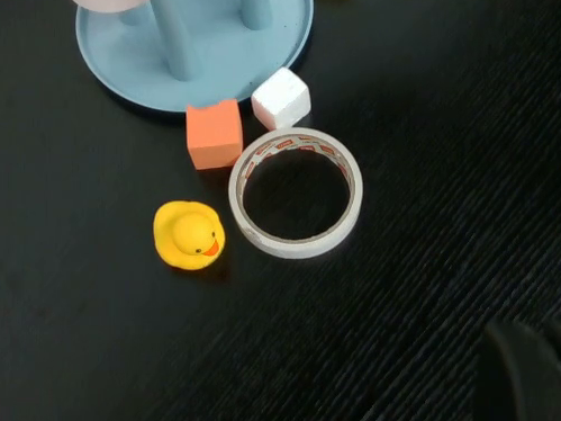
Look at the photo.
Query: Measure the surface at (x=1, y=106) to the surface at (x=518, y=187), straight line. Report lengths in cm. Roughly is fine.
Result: 43 cm
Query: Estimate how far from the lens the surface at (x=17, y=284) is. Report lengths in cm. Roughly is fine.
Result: 51 cm
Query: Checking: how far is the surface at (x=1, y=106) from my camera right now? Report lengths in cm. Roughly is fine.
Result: 58 cm
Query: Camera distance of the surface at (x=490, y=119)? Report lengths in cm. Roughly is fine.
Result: 55 cm
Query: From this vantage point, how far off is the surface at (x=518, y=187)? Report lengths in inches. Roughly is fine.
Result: 21 in
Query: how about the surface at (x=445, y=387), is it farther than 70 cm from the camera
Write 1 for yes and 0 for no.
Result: 0
